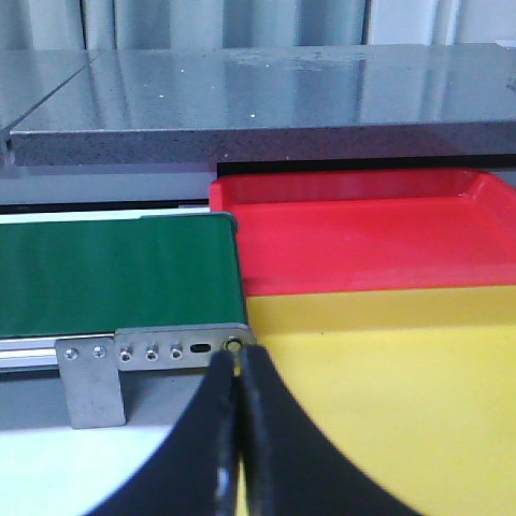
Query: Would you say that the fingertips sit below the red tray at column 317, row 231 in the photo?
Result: yes
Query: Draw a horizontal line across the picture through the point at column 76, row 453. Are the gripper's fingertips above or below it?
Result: above
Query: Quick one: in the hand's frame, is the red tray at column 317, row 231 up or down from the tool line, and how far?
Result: down 11.0 centimetres
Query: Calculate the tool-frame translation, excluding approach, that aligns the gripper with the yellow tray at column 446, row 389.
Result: right 13.5 centimetres, down 14.1 centimetres
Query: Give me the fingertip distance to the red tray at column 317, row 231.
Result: 44.9 centimetres
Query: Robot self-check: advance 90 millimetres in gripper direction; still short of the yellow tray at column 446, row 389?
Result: yes
